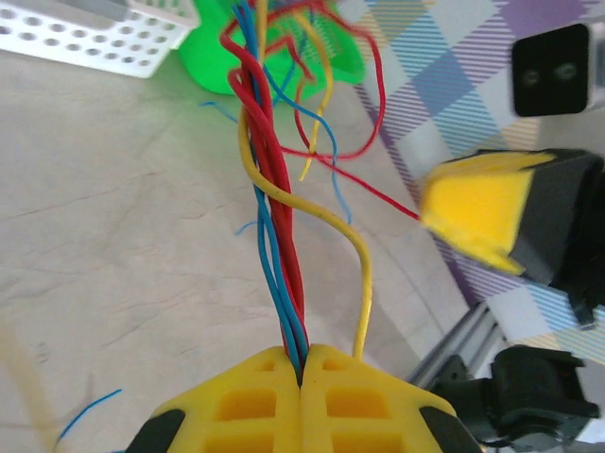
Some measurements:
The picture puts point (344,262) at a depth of 0.445 meters.
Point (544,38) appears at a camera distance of 0.185 meters.
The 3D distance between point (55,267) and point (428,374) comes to 0.417 meters.
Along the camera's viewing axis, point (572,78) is 0.179 meters out.
